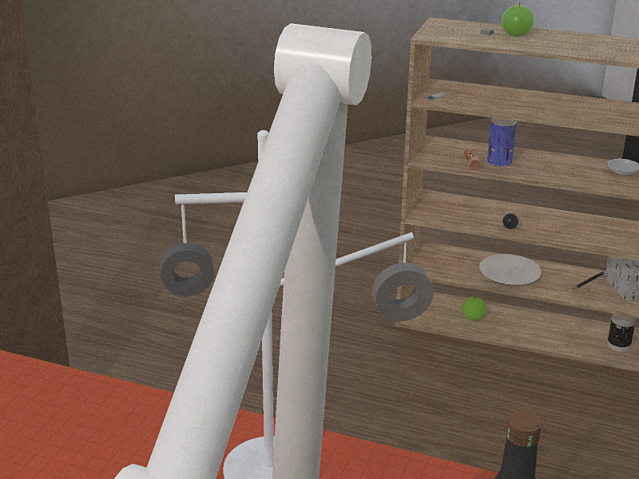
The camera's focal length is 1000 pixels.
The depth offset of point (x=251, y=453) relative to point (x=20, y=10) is -0.71 metres.
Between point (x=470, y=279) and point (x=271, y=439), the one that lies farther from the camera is point (x=470, y=279).
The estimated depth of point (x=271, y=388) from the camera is 1.22 metres.
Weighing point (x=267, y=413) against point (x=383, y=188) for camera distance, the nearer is point (x=267, y=413).
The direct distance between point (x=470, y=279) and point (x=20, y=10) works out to 1.40 metres.
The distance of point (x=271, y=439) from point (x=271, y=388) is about 0.08 metres.
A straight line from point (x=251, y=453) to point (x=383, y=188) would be 2.48 metres long.
